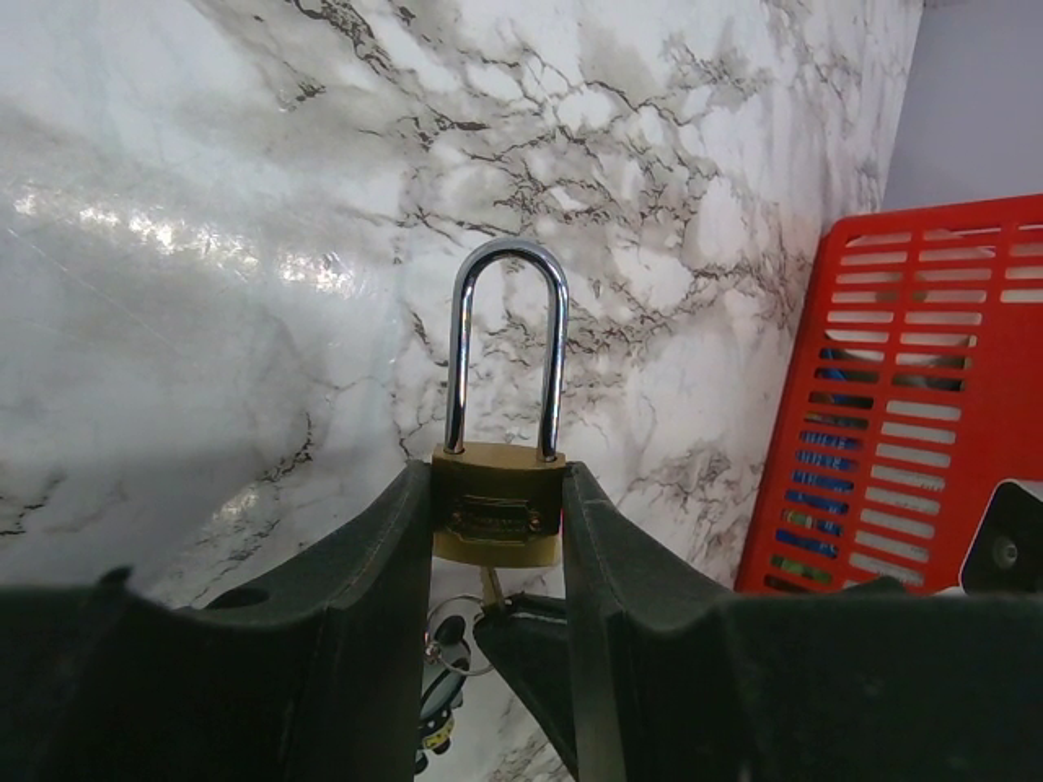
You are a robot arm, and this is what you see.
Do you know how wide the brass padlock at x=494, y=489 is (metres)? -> approx. 0.024 metres
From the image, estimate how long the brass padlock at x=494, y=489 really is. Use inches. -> approx. 2.8 inches
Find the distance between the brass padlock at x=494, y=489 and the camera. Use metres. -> approx. 0.140 metres
